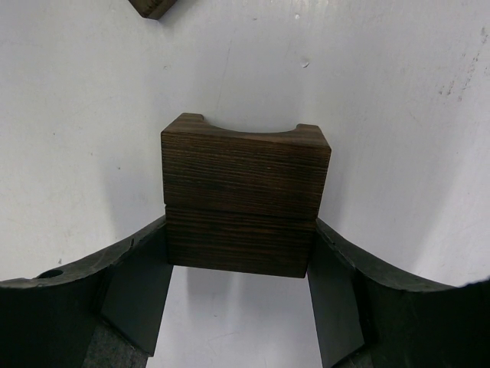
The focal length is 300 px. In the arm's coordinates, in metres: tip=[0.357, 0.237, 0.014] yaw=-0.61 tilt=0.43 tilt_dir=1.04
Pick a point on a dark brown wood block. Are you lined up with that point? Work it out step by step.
Dark brown wood block: at (245, 172)
Spot straight below the gripper: (240, 219)
Gap right in the picture ≈ 0.004 m
Gap up in the picture ≈ 0.038 m
Picture right, in the arm's axes = (cos(yaw), sin(yaw)) = (cos(-0.61), sin(-0.61)) = (0.820, -0.573)
Picture up, in the arm's axes = (-sin(yaw), cos(yaw)) = (0.573, 0.820)
Move = gap right · picture right + gap up · picture up = 0.004 · (0.820, -0.573) + 0.038 · (0.573, 0.820) = (0.025, 0.029) m
New position = tip + move = (0.357, 0.237) + (0.025, 0.029) = (0.382, 0.266) m
Distance to move = √(0.025² + 0.029²) = 0.038 m
Lined up (within 0.02 m)? 0.038 ≥ 0.02, so no
